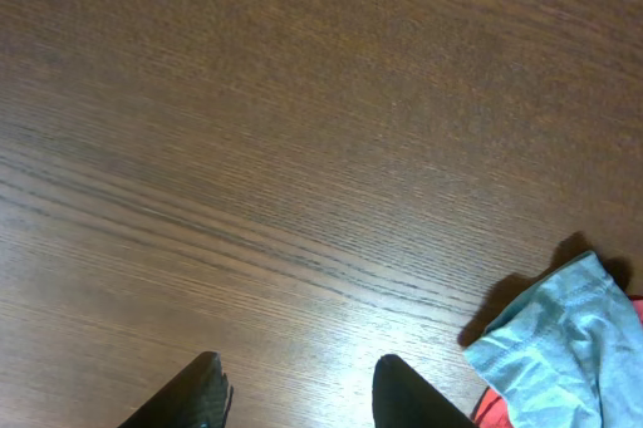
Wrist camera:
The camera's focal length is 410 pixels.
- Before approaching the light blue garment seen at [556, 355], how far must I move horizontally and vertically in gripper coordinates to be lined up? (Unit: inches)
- Right 6.1 inches, down 4.0 inches
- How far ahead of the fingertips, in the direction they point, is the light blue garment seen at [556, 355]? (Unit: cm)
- 11.7 centimeters
